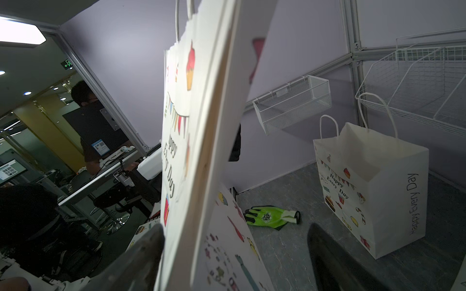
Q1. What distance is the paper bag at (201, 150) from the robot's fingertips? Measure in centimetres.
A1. Approx. 5.7 centimeters.

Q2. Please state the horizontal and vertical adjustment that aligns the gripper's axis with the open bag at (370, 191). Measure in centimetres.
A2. Right by 28.4 centimeters and down by 15.4 centimeters.

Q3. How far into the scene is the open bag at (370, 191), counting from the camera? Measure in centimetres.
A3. Approx. 34.3 centimeters.

